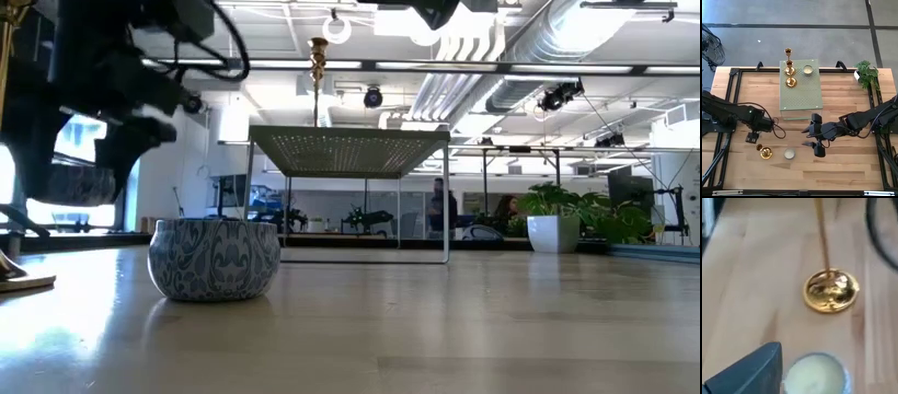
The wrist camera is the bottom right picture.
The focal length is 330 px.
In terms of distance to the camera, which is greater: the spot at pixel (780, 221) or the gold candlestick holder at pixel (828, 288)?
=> the spot at pixel (780, 221)
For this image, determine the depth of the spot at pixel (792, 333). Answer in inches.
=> approximately 14.7 in
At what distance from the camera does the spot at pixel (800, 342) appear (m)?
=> approximately 0.364 m
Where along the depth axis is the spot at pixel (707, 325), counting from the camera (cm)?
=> approximately 39.9 cm
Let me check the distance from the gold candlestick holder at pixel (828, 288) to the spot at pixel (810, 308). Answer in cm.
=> approximately 3.2 cm
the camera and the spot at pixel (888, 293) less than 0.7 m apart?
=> yes
